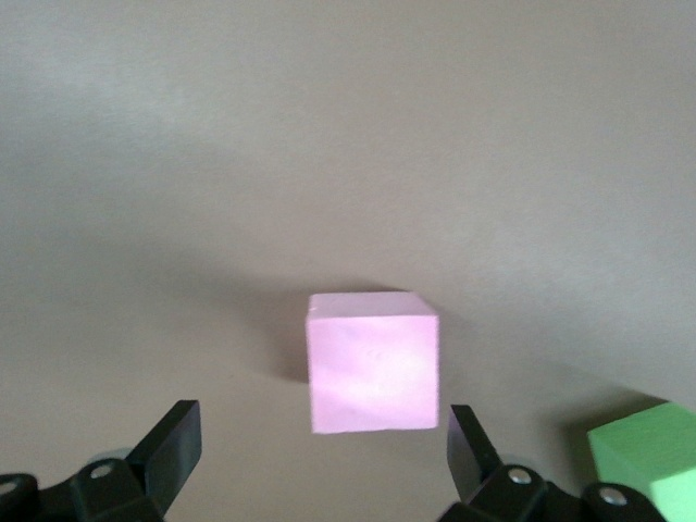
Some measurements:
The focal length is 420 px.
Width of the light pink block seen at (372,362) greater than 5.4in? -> No
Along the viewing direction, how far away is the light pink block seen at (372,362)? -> 0.202m
